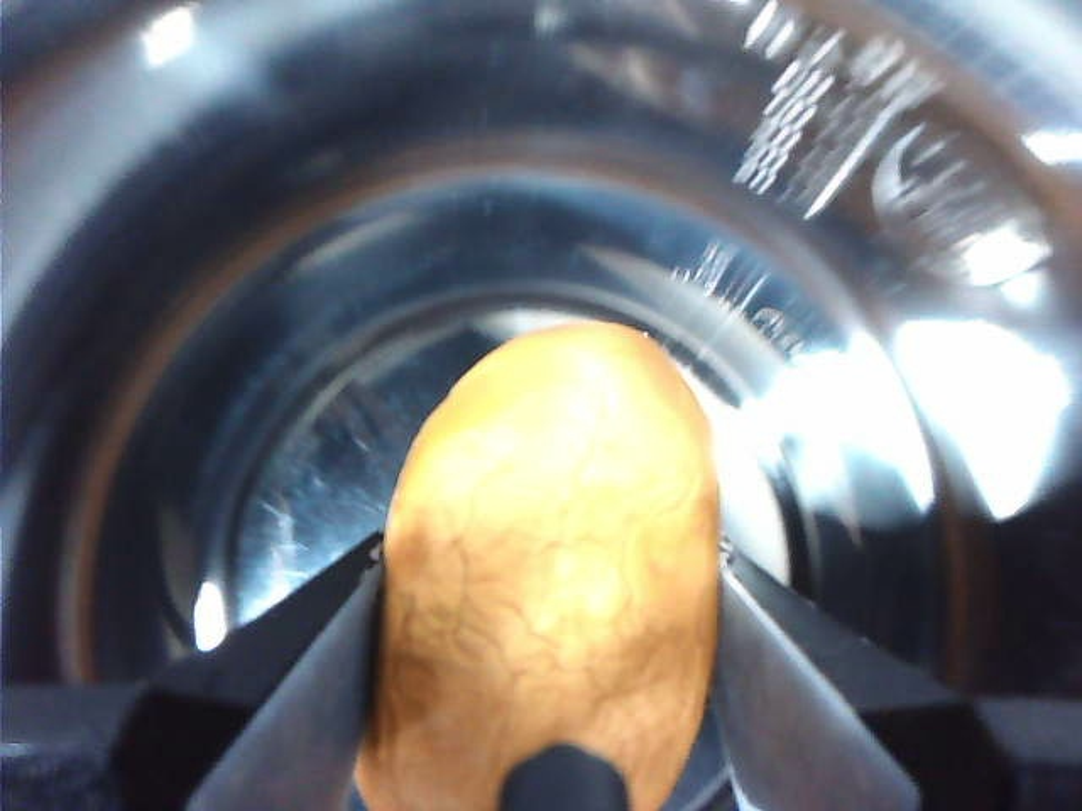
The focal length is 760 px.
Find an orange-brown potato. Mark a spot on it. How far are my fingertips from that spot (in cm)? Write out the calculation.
Where the fingertips would meet: pixel (553, 550), depth ~ 13.4 cm
Orange-brown potato: pixel (550, 549), depth ~ 9.5 cm
Forward = object depth - fingertip depth = 9.5 - 13.4 = -3.9 cm
Right of the fingertips ~ 0.0 cm
Down from the fingertips ~ -0.7 cm
Total distance = sqrt(forward**2 + right**2 + down**2) = sqrt((-3.9)**2 + 0.0**2 + (-0.7)**2) = 4.0 cm
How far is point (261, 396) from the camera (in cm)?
17.4
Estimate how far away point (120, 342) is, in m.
0.144
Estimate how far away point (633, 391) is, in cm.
10.5
